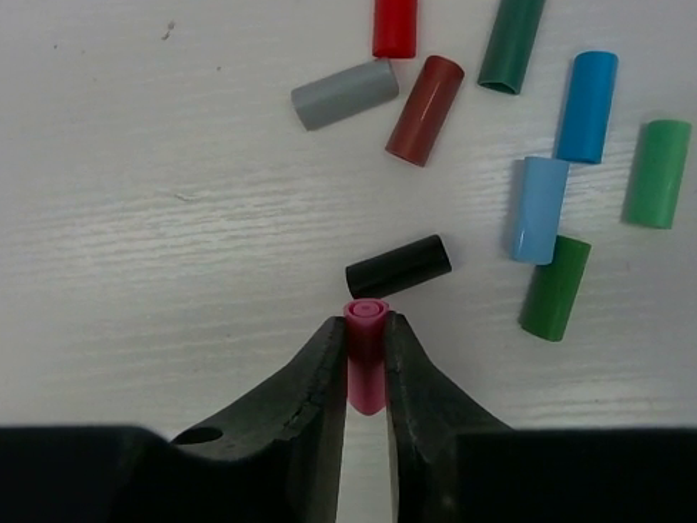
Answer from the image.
what depth is the loose caps at (542, 207) at
No need to be exact. The z-distance from the camera to the loose caps at (542, 207) is 158mm.
What is the distance between the camera and the point at (195, 107)? No need to be exact. Relative to the camera, the point at (195, 107) sits at a depth of 176mm.
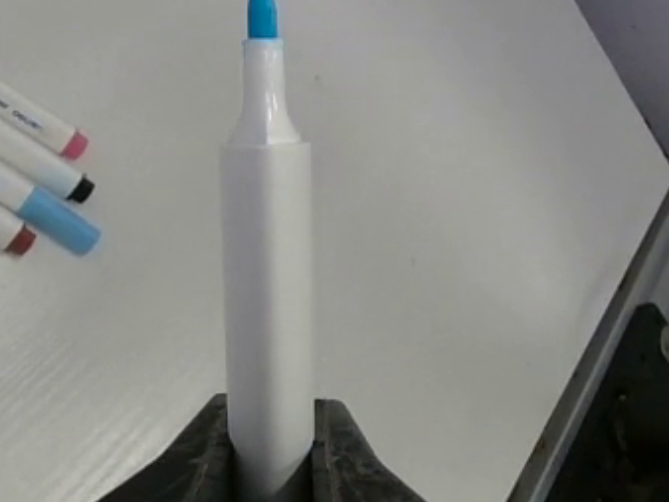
what depth is the blue pen at (266, 236) at
No need to be exact. The z-distance from the camera to the blue pen at (266, 236) is 105mm.
What is the distance between the camera and the point at (586, 305)? No need to be exact. Relative to the camera, the point at (586, 305) sits at a depth of 519mm.
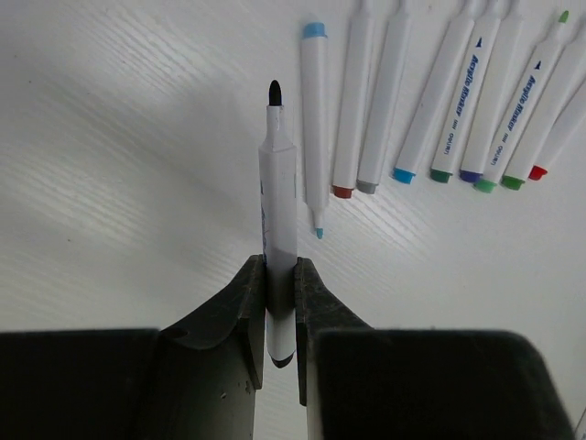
what depth is the point at (423, 282) at
No need to be exact. The z-distance from the camera to the point at (423, 282) is 244mm.
What is the distance between the camera and the uncapped pen at (278, 183)? No need to be exact. Relative to the camera, the uncapped pen at (278, 183) sits at a depth of 119mm.
